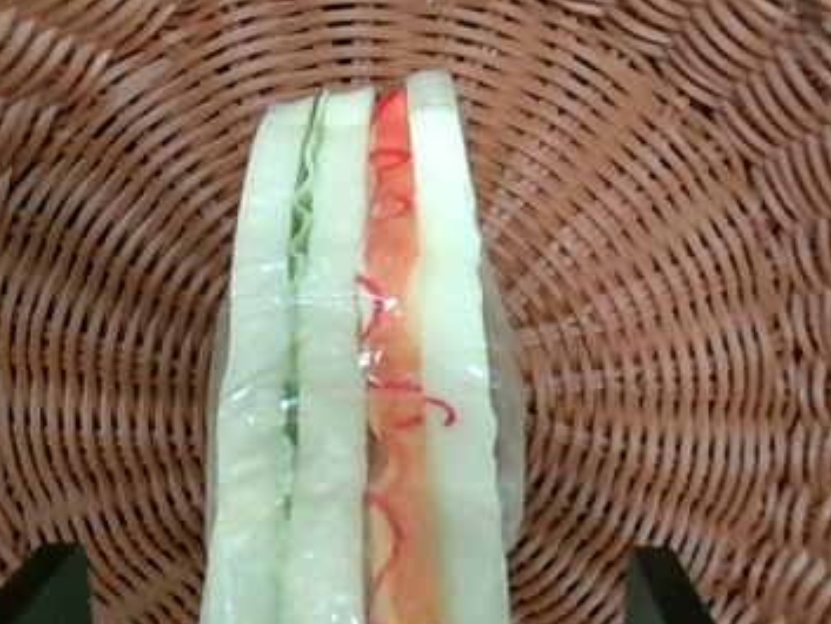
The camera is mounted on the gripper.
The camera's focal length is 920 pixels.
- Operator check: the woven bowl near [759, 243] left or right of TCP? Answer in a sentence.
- To reach the woven bowl near [759, 243], the hand has to go right.
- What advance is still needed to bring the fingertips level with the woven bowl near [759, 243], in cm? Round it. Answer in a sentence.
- The gripper's remaining advance to be level with the woven bowl near [759, 243] is 8 cm.
